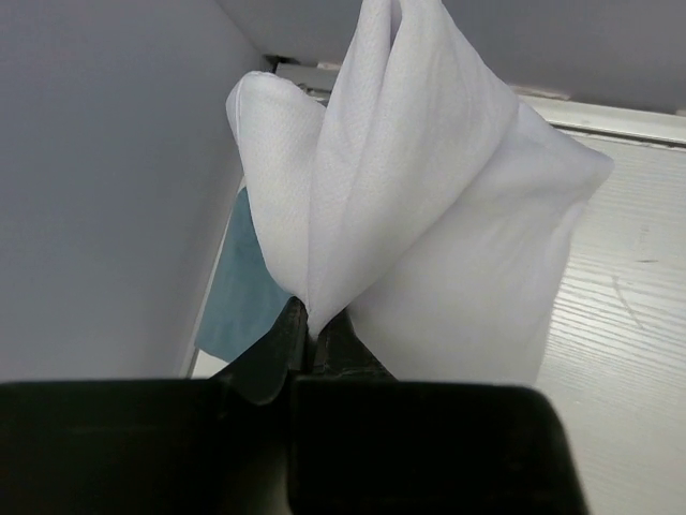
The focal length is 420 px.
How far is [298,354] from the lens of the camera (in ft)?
0.308

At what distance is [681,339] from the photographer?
28.0cm

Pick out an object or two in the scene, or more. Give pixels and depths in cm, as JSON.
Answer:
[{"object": "light blue t-shirt", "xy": [240, 295], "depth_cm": 35.1}, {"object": "white t-shirt", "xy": [429, 215], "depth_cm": 15.1}, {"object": "side wall", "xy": [107, 162], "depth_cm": 31.2}]

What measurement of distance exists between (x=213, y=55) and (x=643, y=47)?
0.328 metres

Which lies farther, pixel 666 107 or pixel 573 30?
pixel 666 107

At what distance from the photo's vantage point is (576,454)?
29.0 cm

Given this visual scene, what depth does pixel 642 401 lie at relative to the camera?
28.2 cm

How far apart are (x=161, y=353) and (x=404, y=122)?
37.0 cm

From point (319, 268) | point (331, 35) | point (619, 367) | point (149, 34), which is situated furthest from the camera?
point (331, 35)

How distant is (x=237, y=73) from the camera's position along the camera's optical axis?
0.411 m

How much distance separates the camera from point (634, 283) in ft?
0.961

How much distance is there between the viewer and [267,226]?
137 millimetres

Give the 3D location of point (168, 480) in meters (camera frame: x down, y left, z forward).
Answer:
(0.016, 0.012, 0.030)

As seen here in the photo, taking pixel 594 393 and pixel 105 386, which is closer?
pixel 105 386

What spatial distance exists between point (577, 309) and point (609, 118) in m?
0.149

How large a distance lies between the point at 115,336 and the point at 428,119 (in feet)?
1.107

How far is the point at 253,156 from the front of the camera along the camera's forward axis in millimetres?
134

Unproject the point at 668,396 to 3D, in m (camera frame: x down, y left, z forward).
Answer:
(0.090, -0.223, 0.278)
